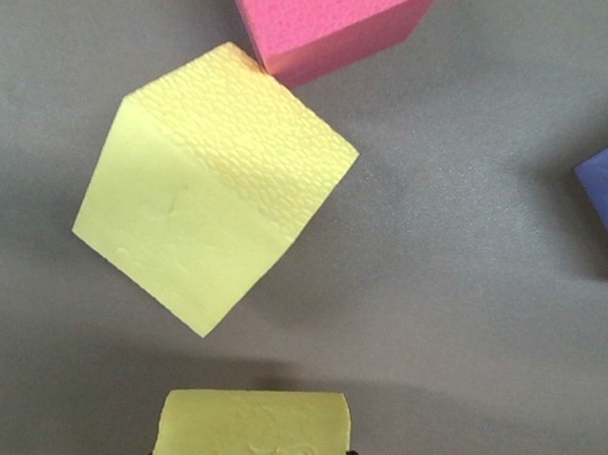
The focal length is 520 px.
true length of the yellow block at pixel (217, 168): 8.4 cm
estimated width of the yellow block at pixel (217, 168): 5.9 cm
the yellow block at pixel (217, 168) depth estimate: 14.3 cm
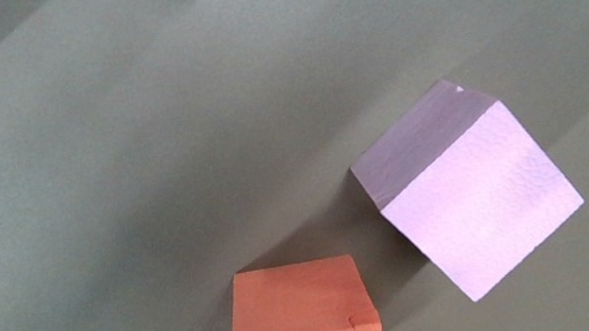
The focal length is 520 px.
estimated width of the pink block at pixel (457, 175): 7.8 cm
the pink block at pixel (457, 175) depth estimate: 19.2 cm
